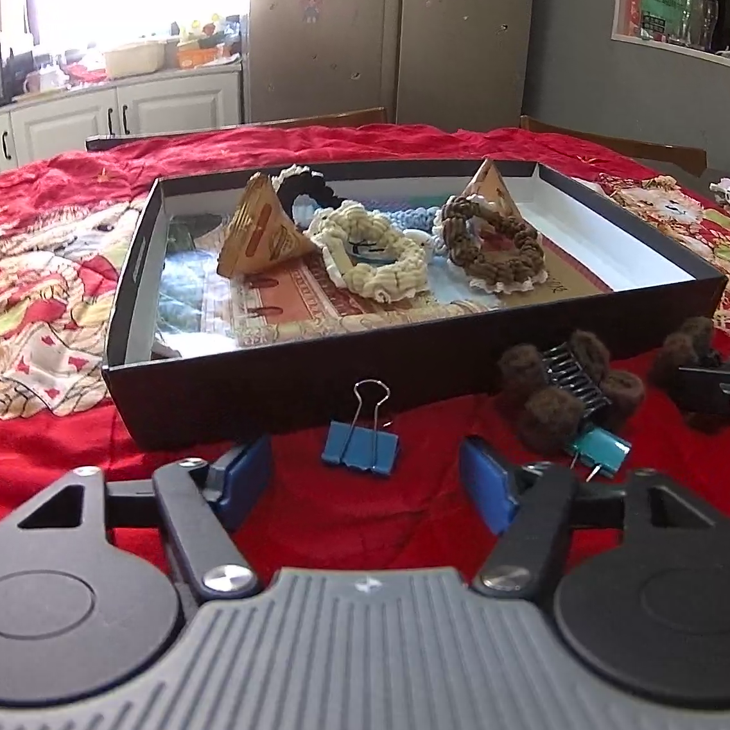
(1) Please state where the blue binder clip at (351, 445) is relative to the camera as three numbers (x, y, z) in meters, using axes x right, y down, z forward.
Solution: (-0.007, 0.043, 0.169)
